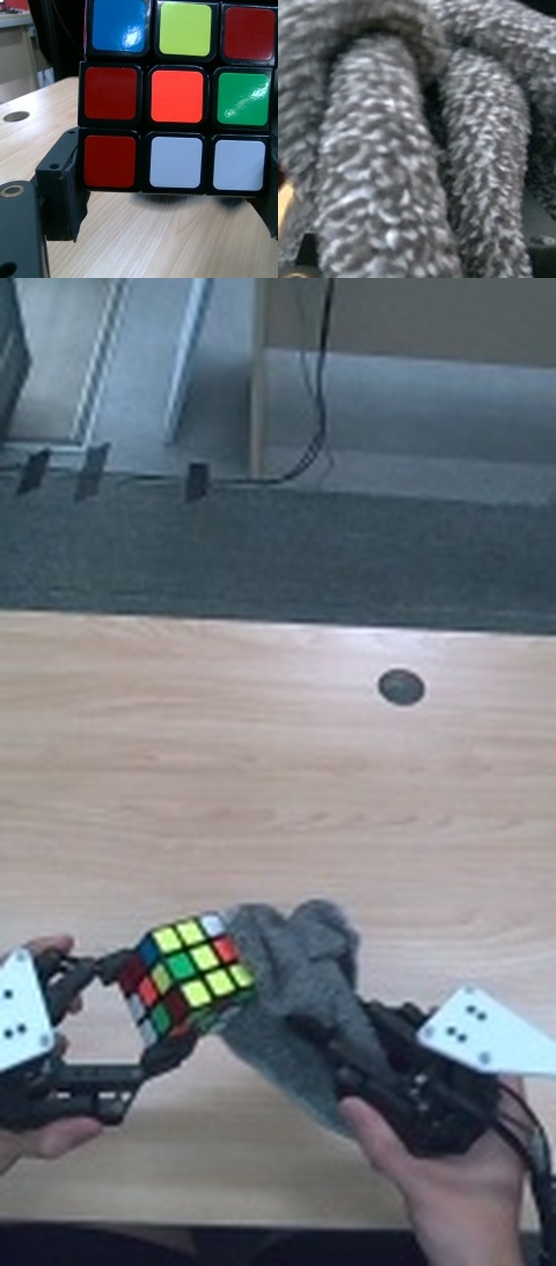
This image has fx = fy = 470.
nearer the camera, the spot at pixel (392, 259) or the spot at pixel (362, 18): spot at pixel (392, 259)
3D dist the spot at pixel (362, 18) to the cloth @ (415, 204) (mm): 36
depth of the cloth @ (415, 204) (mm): 68
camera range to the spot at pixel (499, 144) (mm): 85
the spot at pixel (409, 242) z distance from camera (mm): 64
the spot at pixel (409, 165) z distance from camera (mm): 71
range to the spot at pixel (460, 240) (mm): 77
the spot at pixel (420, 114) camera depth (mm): 80
